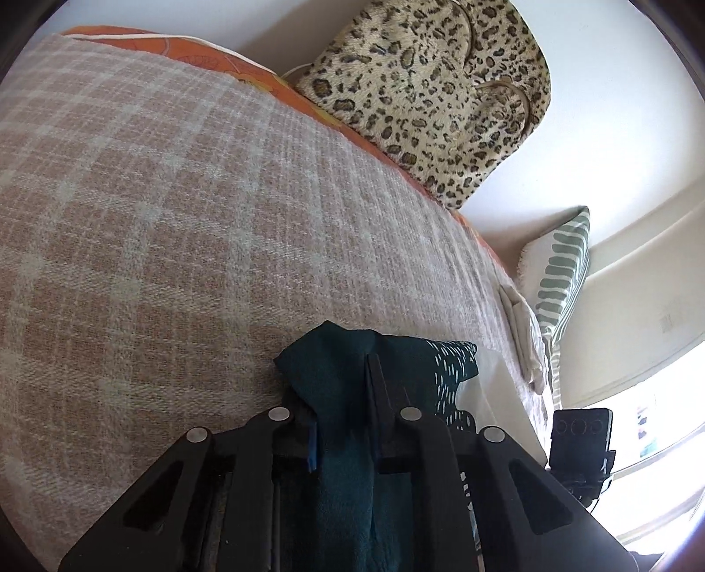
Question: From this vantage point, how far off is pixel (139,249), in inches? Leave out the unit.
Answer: 3.5

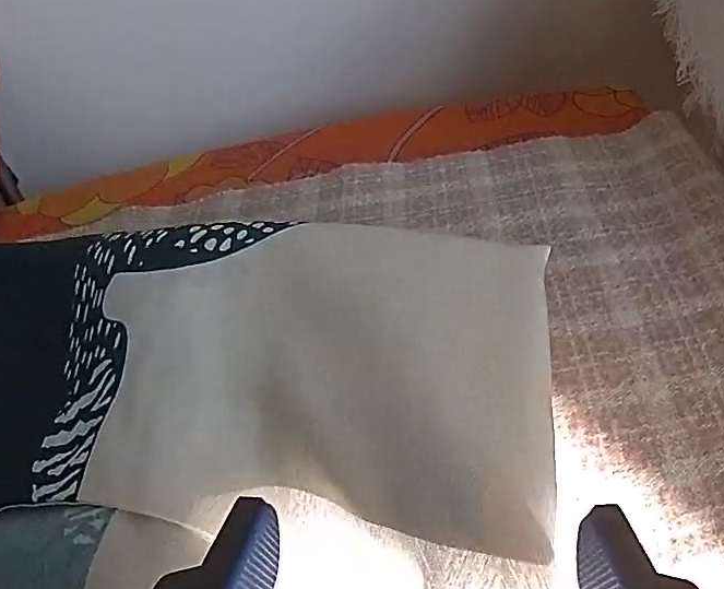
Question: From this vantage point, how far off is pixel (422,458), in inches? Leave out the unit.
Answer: 6.6

